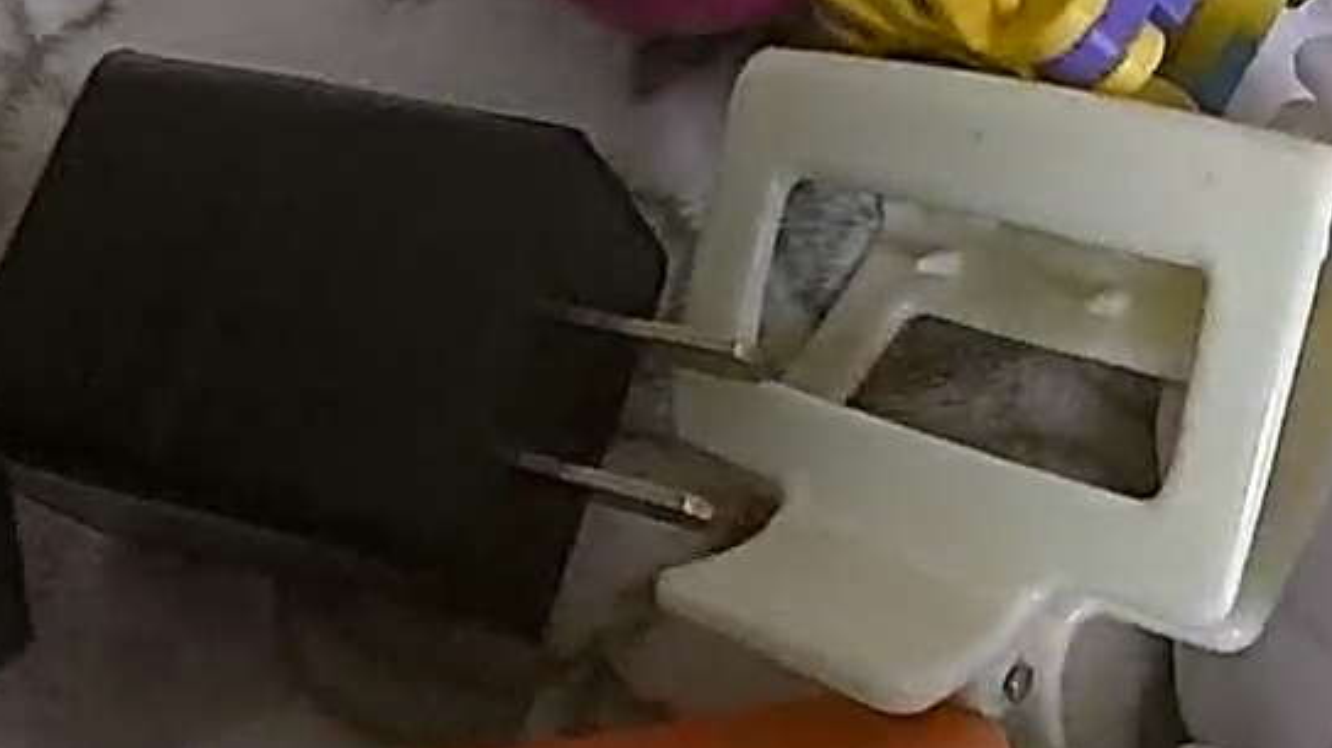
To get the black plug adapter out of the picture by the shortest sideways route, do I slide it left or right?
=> left
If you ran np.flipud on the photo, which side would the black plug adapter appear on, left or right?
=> left
